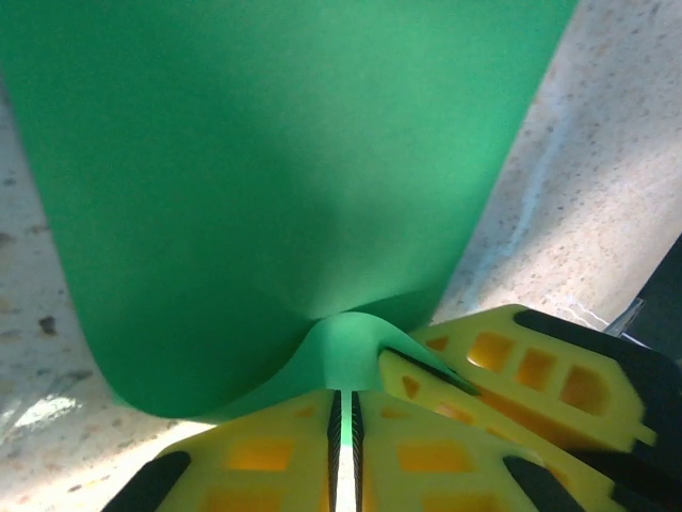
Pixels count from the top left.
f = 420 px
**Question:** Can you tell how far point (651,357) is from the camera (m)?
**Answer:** 0.099

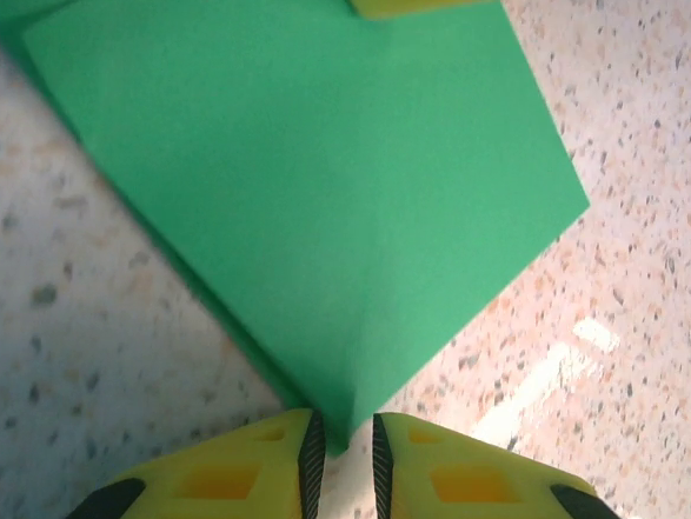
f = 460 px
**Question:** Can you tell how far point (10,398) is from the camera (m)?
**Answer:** 0.071

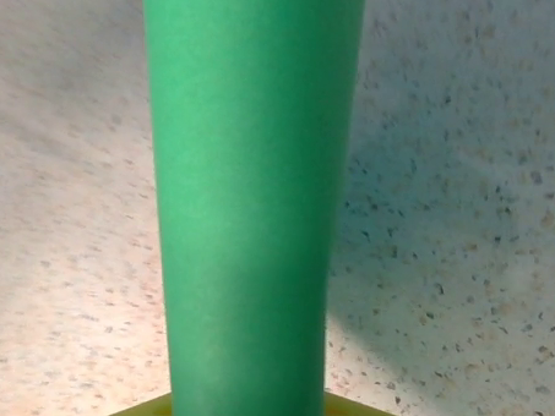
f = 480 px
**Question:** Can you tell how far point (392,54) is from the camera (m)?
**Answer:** 0.210

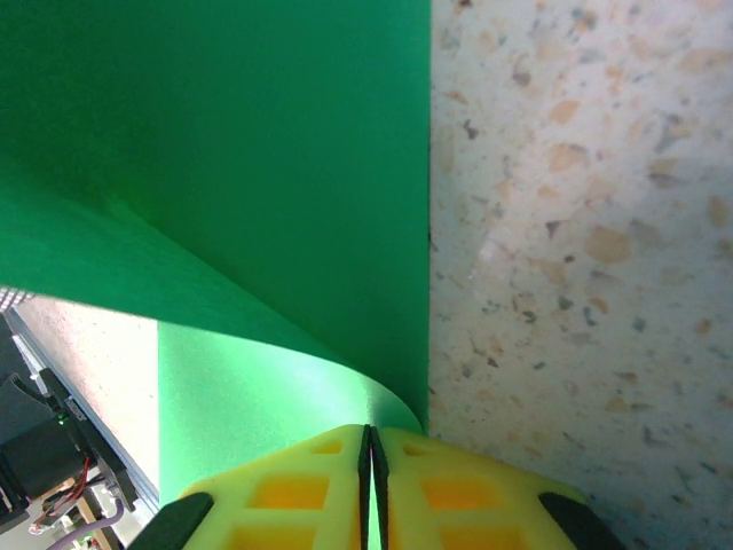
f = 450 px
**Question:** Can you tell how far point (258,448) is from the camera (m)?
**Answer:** 0.130

